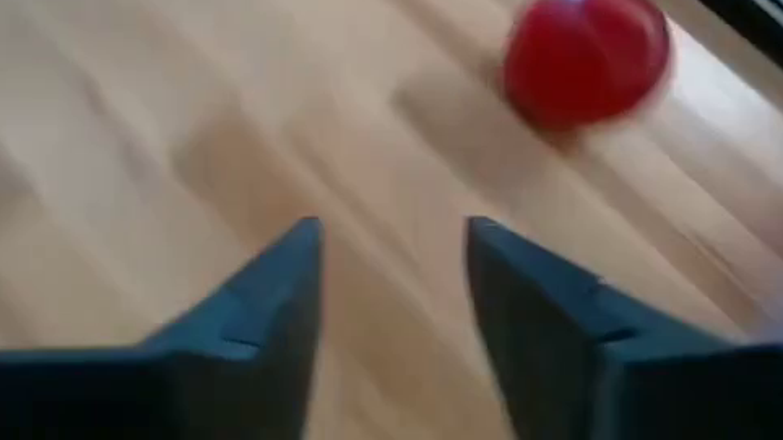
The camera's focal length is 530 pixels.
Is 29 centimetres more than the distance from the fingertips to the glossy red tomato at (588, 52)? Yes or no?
Yes
